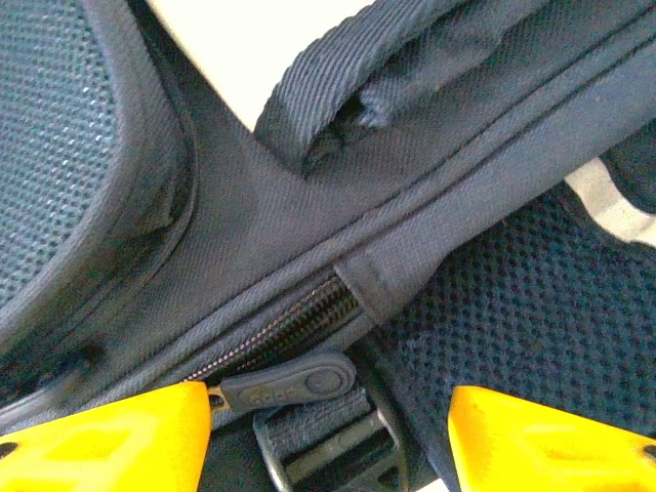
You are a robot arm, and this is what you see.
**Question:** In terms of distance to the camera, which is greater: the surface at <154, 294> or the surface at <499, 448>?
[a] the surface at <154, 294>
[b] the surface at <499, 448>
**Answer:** a

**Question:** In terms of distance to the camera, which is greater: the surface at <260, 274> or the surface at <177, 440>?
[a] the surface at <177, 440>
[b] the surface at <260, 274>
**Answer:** b

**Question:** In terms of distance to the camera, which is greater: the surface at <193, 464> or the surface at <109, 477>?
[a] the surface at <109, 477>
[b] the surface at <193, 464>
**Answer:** b

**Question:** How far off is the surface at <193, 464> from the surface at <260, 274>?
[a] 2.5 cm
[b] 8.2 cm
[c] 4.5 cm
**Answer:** c

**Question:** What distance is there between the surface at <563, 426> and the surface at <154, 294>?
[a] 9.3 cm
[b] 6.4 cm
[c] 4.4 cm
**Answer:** a

